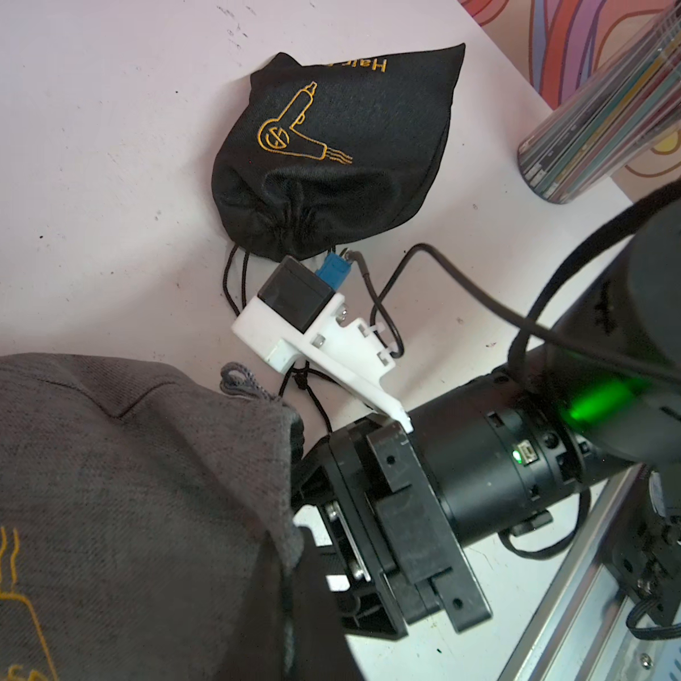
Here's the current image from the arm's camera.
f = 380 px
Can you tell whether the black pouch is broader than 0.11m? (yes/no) Yes
